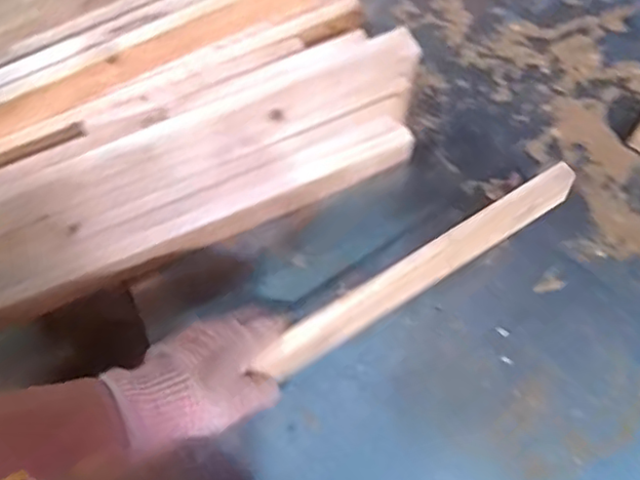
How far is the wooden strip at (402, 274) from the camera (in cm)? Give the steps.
Endpoints: (258, 371), (574, 172)
Real size ≈ 33.2 cm
Apparent size = √((574 - 258)² + (371 - 172)²) = 373 px
Focal length ≈ 620 px
Distance from the camera = focal length · real size / apparent size = 620 · 33.2 / 373 = 55.2 cm
